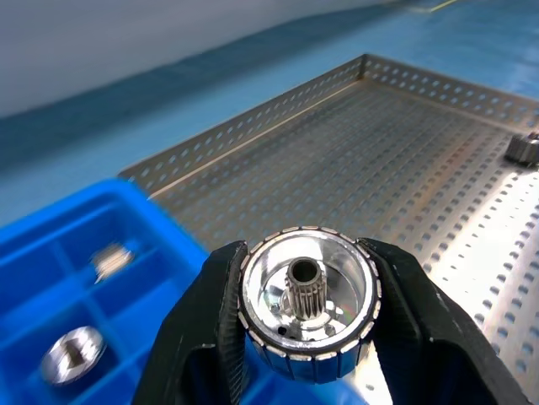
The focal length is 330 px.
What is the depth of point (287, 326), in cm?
8.2
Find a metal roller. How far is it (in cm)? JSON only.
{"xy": [312, 291], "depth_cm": 7.8}
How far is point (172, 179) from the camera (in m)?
0.345
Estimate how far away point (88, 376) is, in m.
0.192
